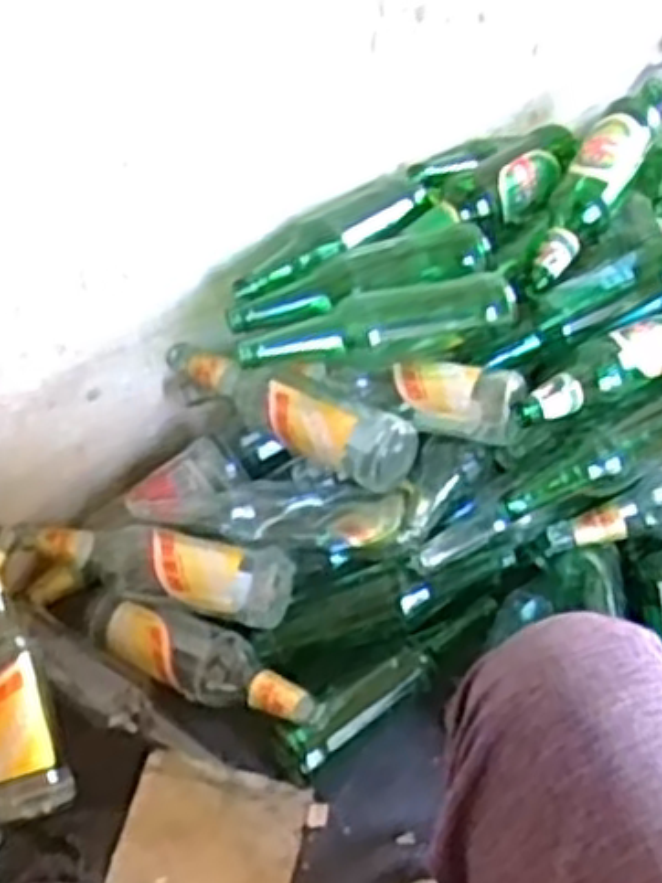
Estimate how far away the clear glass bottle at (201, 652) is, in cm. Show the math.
Edge pixels: (87, 612), (316, 707)
Physical size ≈ 23.0 cm
Size in the image = sqrt((316 - 87)^2 + (707 - 612)^2) = 248 px
Focal length ≈ 1140 px
Distance = focal length * physical size / size in the image = 1140 * 23.0 / 248 = 105.7 cm
